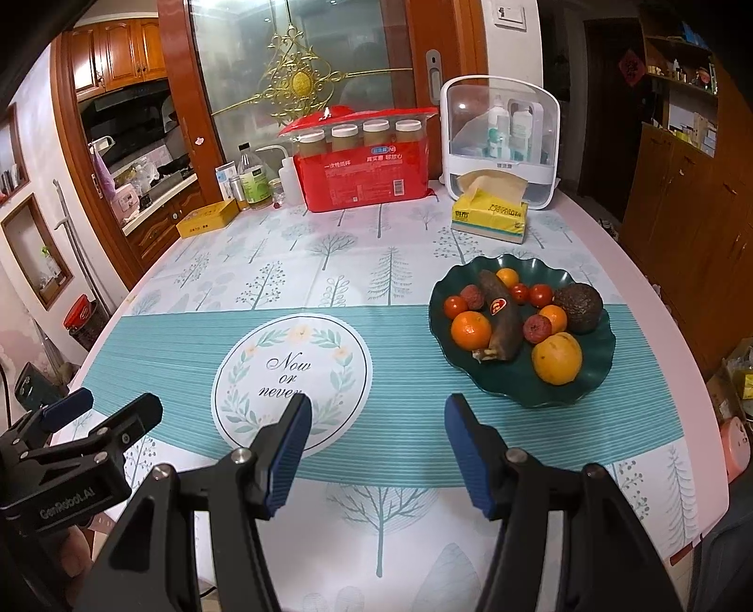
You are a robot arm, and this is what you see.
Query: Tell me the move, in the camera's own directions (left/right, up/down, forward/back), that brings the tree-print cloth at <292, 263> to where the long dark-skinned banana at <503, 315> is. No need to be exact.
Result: 28 centimeters to the right, 10 centimeters down, 19 centimeters back
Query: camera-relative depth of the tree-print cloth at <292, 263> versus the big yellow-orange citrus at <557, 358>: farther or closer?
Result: Farther
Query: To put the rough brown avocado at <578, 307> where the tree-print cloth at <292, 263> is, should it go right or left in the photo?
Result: Left
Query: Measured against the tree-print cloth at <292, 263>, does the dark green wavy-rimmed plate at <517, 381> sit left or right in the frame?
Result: Right
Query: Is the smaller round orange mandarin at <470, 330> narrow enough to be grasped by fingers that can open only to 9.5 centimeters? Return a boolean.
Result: True
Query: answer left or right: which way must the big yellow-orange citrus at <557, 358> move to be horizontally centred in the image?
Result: Left
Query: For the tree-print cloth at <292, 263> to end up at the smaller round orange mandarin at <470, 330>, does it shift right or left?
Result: Right
